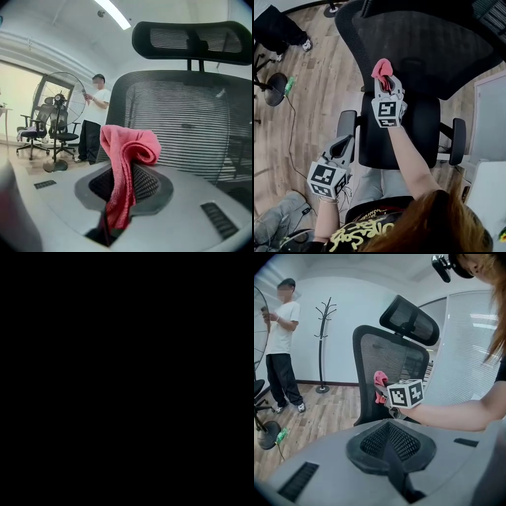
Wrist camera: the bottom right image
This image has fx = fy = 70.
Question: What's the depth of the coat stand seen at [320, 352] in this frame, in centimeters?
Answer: It's 115.8 centimeters away.

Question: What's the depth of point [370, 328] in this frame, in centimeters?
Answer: It's 30.8 centimeters away.

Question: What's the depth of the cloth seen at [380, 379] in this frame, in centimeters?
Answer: It's 31.0 centimeters away.

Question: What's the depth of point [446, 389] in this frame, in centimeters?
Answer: It's 84.9 centimeters away.

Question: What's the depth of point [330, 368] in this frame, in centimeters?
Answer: It's 148.0 centimeters away.

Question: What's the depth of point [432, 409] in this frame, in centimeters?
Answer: It's 16.9 centimeters away.

